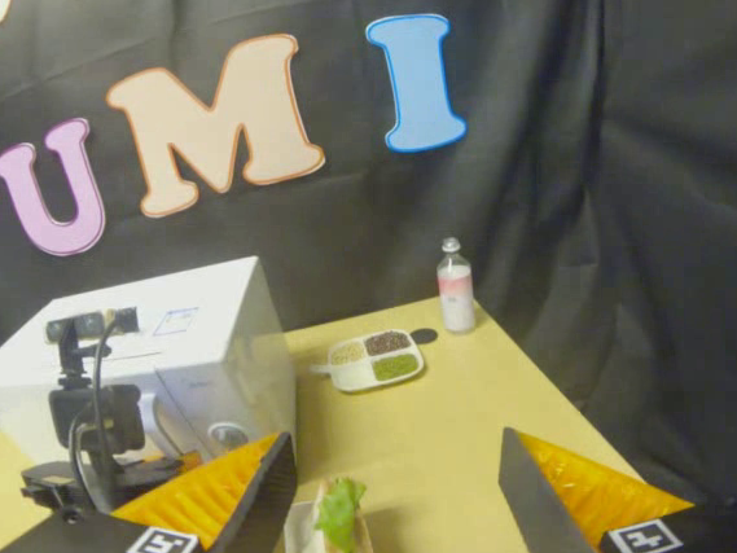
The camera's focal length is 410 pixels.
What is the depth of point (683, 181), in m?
0.624
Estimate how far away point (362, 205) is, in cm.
78.9
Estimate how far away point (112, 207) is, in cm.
68.3
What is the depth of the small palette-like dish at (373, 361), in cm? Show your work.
Real span ~ 18.2 cm
Edge pixels: (319, 373), (419, 349)
Apparent span = sqrt((419 - 319)**2 + (373 - 349)**2) = 103 px
Distance from the camera = focal length * real span / apparent span = 410 * 18.2 / 103 = 72.4 cm
